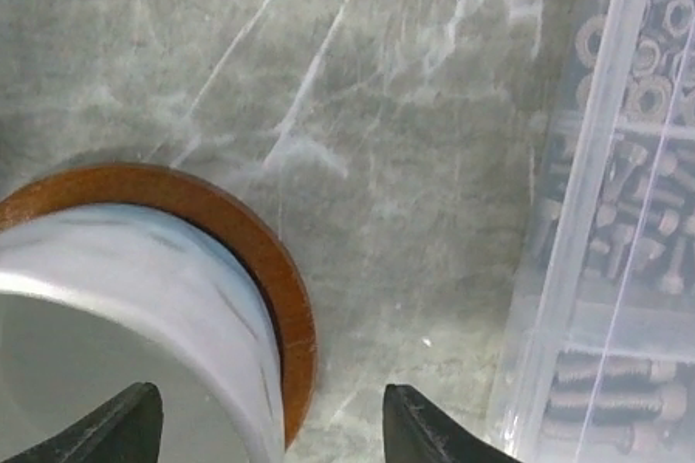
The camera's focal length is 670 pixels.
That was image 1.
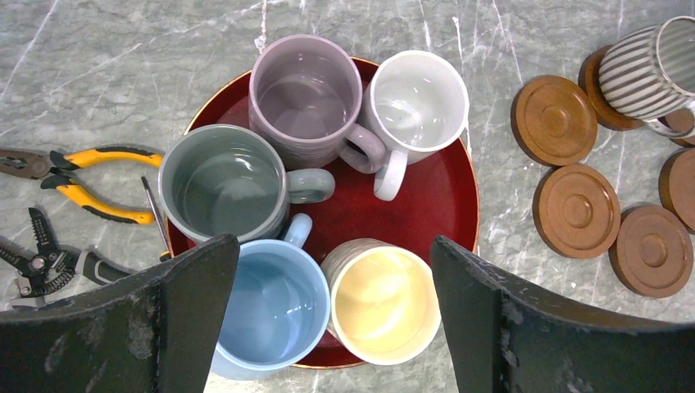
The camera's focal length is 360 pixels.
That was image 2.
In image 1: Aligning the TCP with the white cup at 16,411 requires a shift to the left.
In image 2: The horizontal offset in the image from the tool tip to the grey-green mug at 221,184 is eleven centimetres to the left.
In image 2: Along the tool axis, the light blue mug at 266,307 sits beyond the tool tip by five centimetres.
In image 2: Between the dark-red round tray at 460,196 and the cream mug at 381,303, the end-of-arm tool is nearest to the cream mug.
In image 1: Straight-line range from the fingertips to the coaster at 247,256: five centimetres.
